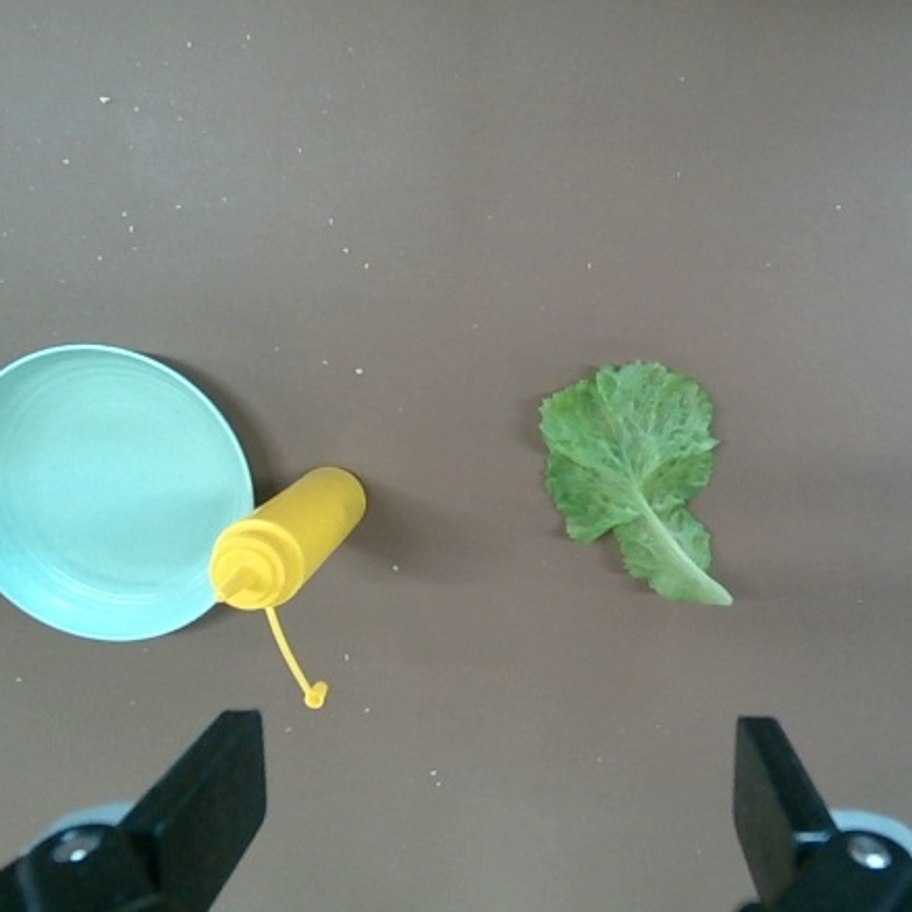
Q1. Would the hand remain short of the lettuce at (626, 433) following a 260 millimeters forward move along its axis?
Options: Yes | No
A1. Yes

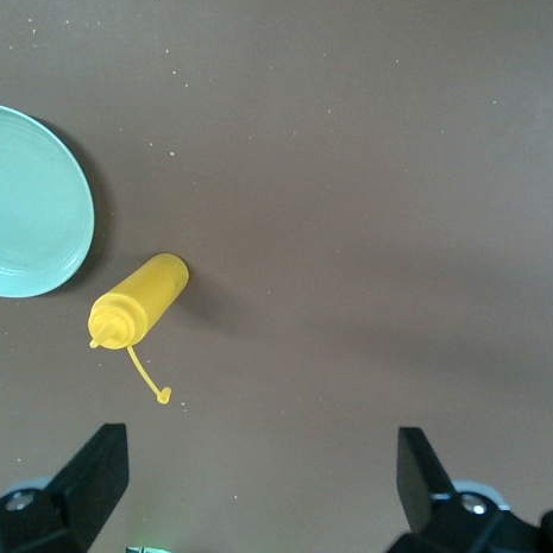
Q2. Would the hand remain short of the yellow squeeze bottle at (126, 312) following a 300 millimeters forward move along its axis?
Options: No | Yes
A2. No

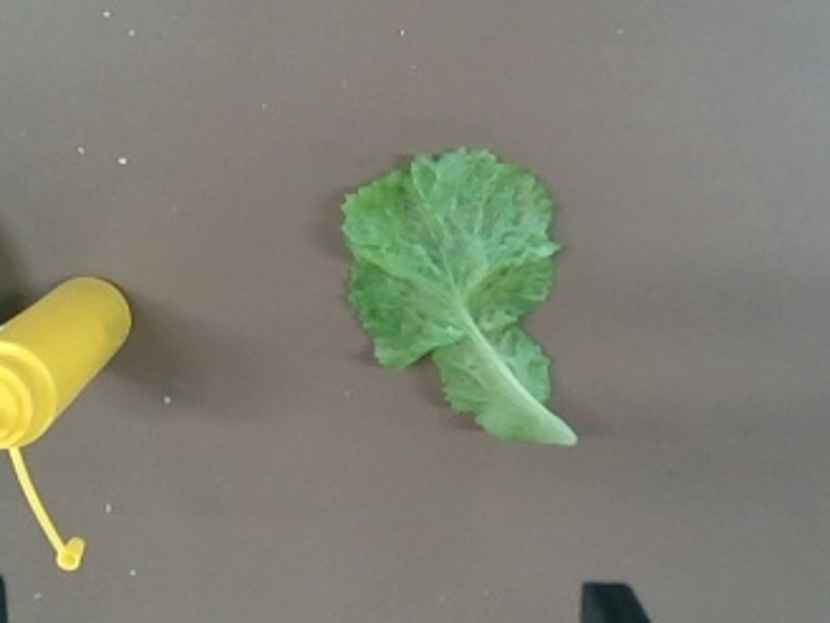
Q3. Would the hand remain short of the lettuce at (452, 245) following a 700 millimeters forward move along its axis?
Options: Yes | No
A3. No

